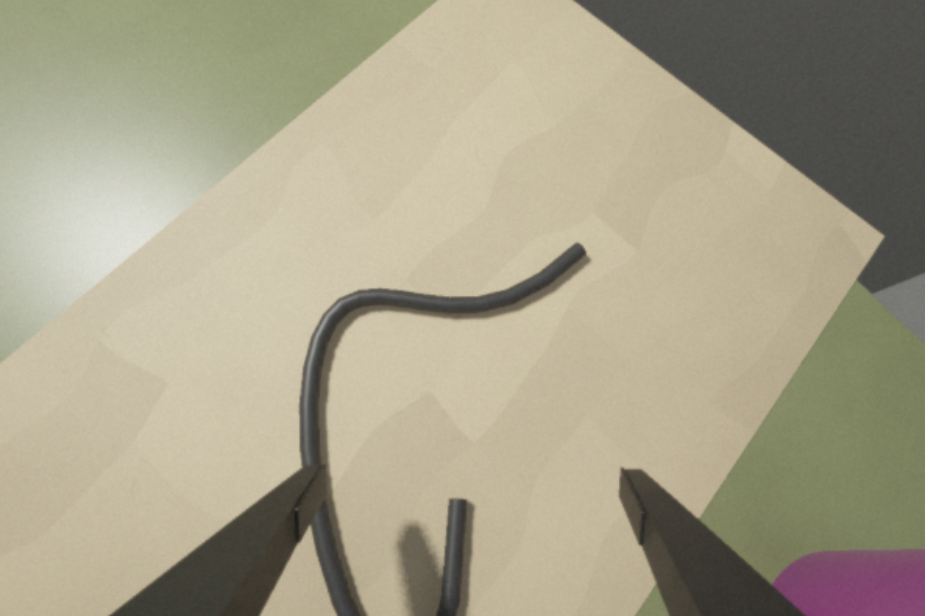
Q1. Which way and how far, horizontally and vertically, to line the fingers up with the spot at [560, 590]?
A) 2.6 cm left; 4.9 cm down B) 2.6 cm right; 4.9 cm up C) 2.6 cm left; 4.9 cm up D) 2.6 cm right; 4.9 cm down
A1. D) 2.6 cm right; 4.9 cm down

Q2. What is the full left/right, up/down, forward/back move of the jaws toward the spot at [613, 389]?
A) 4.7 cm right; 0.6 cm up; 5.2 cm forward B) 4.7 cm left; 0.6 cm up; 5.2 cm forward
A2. A) 4.7 cm right; 0.6 cm up; 5.2 cm forward

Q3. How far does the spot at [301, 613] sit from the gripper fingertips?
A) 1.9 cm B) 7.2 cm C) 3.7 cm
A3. B) 7.2 cm

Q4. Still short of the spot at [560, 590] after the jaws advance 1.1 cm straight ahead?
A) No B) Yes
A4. B) Yes

